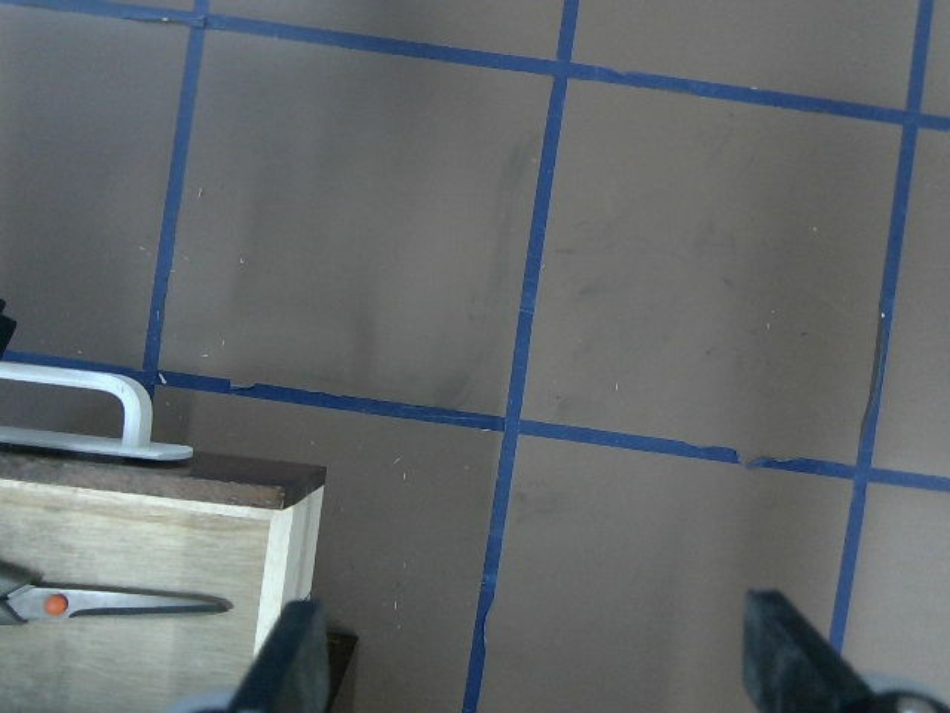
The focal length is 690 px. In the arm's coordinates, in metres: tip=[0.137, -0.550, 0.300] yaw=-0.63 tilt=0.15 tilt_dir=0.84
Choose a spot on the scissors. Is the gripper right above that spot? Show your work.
Scissors: pixel (24, 600)
Going straight down, the gripper lands at: (494, 465)
Offset right in the image ≈ -0.228 m
Offset up in the image ≈ -0.045 m
Image right, in the arm's axes = (cos(yaw), sin(yaw)) = (cos(-0.63), sin(-0.63)) = (0.808, -0.589)
Image up, in the arm's axes = (-sin(yaw), cos(yaw)) = (0.589, 0.808)
Move = offset right × image right + offset up × image up = -0.228 × (0.808, -0.589) + (-0.045) × (0.589, 0.808) = (-0.211, 0.098) m
Goal = tip + move = (0.137, -0.550) + (-0.211, 0.098) = (-0.074, -0.452) m
Length of the move = √((-0.211)² + 0.098²) = 0.233 m
Lined up (within 0.02 m)? 0.233 ≥ 0.02, so no
